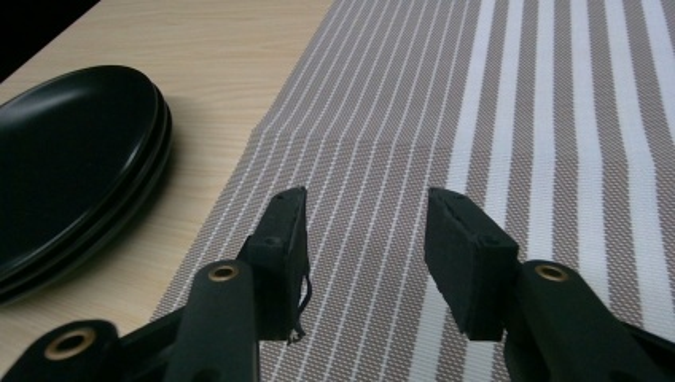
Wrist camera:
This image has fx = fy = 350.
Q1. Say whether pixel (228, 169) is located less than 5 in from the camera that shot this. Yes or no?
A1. no

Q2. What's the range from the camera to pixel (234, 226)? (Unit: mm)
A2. 230 mm

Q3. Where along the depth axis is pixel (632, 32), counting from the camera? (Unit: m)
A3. 0.244 m

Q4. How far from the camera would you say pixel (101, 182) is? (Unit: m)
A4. 0.267 m

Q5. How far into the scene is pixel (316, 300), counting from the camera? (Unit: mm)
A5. 188 mm

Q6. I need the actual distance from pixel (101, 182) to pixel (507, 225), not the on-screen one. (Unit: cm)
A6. 28.8 cm

